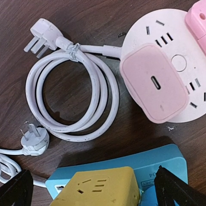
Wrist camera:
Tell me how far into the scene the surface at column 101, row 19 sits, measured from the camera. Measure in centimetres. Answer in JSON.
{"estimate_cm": 14.1}
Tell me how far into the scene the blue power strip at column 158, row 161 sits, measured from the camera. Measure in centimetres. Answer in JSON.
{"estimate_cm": 11.8}
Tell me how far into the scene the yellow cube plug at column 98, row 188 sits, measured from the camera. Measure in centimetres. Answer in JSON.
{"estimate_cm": 9.2}
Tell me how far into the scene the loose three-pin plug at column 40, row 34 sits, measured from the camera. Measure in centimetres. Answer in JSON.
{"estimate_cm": 12.2}
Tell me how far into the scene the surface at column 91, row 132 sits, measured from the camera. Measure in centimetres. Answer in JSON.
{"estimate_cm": 15.9}
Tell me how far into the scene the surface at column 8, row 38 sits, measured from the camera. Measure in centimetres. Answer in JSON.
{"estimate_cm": 16.7}
